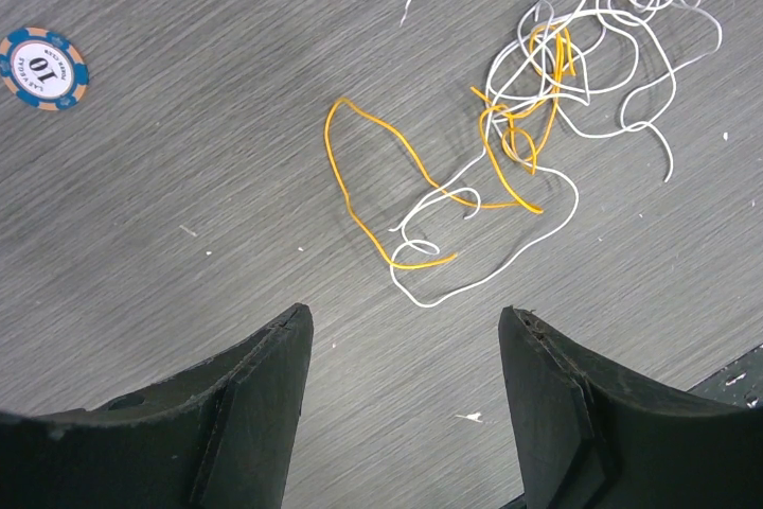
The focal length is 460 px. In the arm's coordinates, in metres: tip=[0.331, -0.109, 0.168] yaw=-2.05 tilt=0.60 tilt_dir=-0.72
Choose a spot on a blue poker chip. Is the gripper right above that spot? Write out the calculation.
Blue poker chip: pixel (45, 73)
Spot straight below the gripper: (373, 216)
Error right in the image ≈ -0.172 m
Error up in the image ≈ 0.083 m
Image right, in the arm's axes = (cos(yaw), sin(yaw)) = (cos(-2.05), sin(-2.05)) = (-0.461, -0.887)
Image up, in the arm's axes = (-sin(yaw), cos(yaw)) = (0.887, -0.461)
Move = error right * image right + error up * image up = -0.172 * (-0.461, -0.887) + 0.083 * (0.887, -0.461) = (0.153, 0.114) m
Goal = tip + move = (0.331, -0.109) + (0.153, 0.114) = (0.484, 0.005) m
Distance to move = sqrt(0.153^2 + 0.114^2) = 0.191 m
Lined up (within 0.02 m)? 0.191 >= 0.02, so no
